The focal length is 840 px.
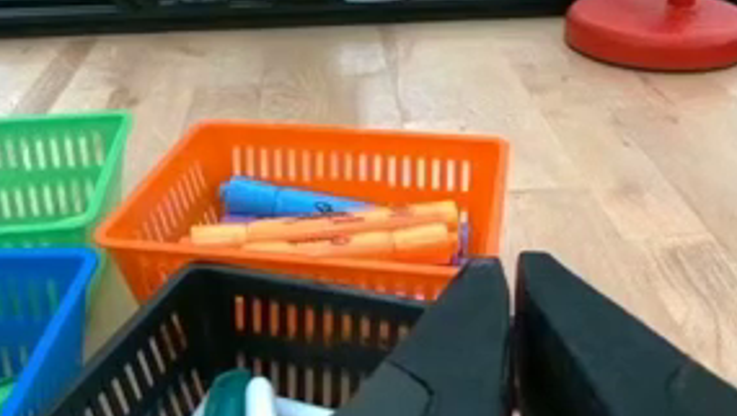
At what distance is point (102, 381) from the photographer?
0.861ft

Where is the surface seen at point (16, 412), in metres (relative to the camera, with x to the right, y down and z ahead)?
(-0.098, 0.057, 0.246)

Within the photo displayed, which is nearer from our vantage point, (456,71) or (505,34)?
(456,71)

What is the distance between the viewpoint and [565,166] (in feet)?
1.605

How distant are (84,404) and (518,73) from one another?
0.442 meters

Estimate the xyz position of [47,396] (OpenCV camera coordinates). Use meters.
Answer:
(-0.101, 0.059, 0.277)

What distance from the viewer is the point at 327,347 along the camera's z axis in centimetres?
30.1

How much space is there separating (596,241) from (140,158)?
0.270m

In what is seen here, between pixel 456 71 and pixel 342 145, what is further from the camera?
pixel 456 71

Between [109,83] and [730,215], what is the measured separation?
16.95 inches

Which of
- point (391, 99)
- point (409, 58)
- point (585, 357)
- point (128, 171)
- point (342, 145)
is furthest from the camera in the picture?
point (409, 58)

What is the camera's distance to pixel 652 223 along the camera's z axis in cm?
43.2

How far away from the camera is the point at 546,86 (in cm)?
59.3

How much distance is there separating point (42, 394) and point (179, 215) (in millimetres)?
136

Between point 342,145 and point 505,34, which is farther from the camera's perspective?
point 505,34

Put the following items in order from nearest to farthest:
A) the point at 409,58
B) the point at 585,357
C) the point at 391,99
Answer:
the point at 585,357, the point at 391,99, the point at 409,58

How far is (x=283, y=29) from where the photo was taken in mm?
716

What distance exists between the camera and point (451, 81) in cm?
60.7

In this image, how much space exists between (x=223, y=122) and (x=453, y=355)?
0.357 meters

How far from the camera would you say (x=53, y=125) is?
414 millimetres

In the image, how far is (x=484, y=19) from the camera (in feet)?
2.399

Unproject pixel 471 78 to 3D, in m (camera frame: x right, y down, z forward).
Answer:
(0.076, -0.095, 0.611)

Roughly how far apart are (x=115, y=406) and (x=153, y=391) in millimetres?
18
